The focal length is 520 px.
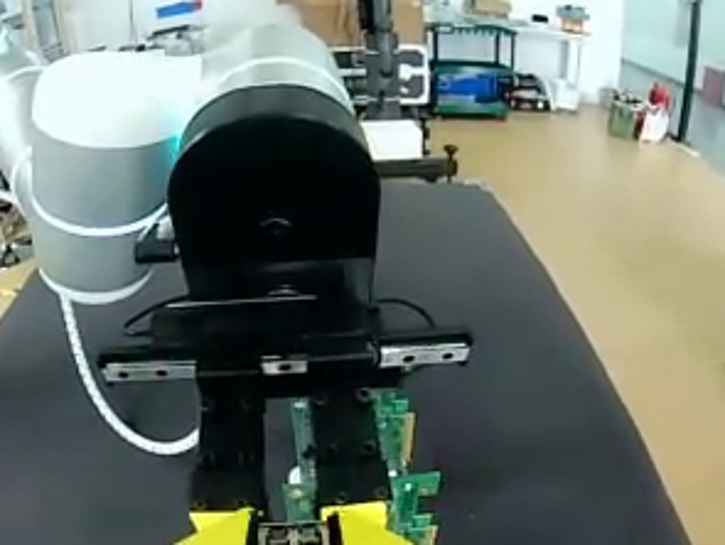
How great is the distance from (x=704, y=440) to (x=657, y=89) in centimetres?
320.5

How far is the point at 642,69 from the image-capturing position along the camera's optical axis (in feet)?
12.24

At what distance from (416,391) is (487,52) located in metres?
3.91

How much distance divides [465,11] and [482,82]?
598mm

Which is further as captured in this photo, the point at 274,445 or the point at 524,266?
the point at 524,266

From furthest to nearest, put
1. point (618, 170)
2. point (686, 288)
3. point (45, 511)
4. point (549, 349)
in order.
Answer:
1. point (618, 170)
2. point (686, 288)
3. point (549, 349)
4. point (45, 511)

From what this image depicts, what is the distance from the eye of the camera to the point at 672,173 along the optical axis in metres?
2.91

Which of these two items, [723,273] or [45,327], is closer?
[45,327]

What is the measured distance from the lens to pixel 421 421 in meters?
0.41

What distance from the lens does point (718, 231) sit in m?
2.27

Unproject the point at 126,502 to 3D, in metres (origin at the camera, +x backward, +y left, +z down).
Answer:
(-0.337, 0.178, 0.173)

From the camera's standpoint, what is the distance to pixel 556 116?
3.81 metres

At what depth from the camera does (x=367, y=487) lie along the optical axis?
133mm

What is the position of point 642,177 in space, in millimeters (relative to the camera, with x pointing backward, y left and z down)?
(-2799, -1702, -607)

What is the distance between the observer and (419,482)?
0.20 m

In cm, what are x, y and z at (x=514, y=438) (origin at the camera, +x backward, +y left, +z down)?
(-39.2, -12.5, 13.1)

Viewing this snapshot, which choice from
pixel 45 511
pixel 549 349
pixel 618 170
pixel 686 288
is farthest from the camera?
pixel 618 170

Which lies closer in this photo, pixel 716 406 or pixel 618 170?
pixel 716 406

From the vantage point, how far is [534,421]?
0.41 m

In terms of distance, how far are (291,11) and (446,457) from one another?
367.0 centimetres

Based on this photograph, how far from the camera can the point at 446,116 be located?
368.9 centimetres

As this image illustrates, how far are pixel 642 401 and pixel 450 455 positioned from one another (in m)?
1.27

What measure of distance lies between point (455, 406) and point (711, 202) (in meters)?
3.00
